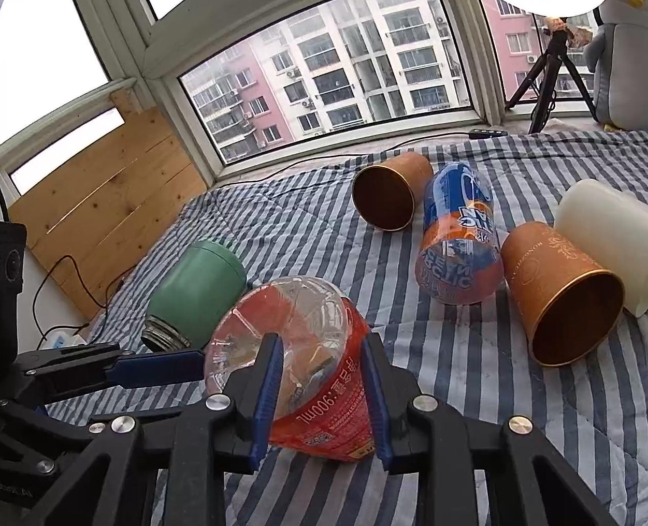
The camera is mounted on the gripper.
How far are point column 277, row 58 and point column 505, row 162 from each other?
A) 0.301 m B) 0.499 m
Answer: B
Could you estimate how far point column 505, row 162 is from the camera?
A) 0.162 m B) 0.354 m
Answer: B
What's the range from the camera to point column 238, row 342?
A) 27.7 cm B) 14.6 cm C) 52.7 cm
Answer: B
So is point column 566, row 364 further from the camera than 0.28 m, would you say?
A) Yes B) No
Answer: B
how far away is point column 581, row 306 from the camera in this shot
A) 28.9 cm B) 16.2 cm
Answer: B
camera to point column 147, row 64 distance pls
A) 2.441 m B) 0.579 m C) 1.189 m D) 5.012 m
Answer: B
